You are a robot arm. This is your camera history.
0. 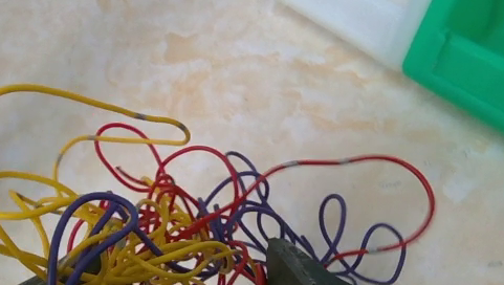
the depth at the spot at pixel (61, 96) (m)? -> Maybe 0.379 m.
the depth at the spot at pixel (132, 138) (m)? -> That's 0.332 m.
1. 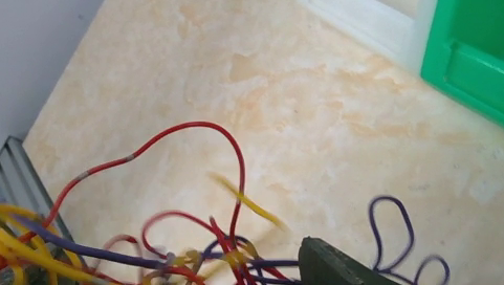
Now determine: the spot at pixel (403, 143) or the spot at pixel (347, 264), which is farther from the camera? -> The spot at pixel (403, 143) lies farther out.
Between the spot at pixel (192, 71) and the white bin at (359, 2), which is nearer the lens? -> The white bin at (359, 2) is nearer.
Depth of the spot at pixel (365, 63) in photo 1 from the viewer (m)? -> 0.324 m or so.
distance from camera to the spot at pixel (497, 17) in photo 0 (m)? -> Maybe 0.263 m.
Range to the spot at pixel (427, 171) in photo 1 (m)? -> 0.270 m, roughly.
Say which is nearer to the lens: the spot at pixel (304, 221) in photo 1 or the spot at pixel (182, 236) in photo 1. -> Closer: the spot at pixel (304, 221) in photo 1
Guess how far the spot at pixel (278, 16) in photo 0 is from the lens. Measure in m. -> Approximately 0.333 m.
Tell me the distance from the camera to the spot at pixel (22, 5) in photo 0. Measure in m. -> 0.460 m.
